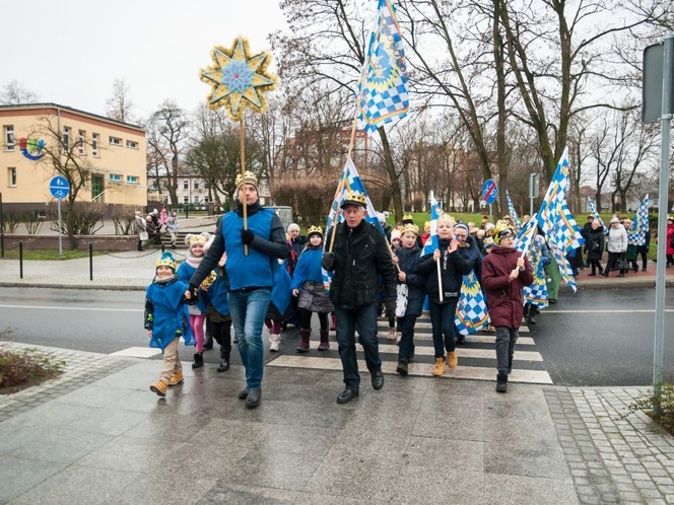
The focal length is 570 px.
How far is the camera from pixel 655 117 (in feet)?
16.3

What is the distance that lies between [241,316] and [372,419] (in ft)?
5.42

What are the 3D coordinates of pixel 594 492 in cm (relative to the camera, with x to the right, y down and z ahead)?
(171, 160, 377)

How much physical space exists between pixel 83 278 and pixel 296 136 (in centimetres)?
1467

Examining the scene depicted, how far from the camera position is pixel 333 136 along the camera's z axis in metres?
27.2

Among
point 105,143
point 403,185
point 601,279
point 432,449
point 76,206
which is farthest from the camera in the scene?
point 403,185

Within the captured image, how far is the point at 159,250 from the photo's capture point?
26197mm

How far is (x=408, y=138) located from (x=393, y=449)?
40.5m

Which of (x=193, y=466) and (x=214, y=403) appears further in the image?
(x=214, y=403)

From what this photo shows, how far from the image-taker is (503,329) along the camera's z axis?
247 inches

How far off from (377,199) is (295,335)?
24.4 meters

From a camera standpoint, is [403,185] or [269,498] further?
[403,185]

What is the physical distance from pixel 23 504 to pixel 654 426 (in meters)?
4.87

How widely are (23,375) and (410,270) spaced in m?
4.62

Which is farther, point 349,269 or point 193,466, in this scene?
point 349,269

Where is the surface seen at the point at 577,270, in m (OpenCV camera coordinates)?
(7.21, 0.53, 17.04)

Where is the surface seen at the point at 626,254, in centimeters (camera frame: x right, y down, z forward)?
(926, 5, 1810)

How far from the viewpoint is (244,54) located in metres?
6.00

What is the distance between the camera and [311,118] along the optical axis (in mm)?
31380

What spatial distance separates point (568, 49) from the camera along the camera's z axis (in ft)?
65.5

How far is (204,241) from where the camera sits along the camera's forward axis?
770 cm

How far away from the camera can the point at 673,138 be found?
3493cm

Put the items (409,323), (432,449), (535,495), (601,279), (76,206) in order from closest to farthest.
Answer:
(535,495), (432,449), (409,323), (601,279), (76,206)
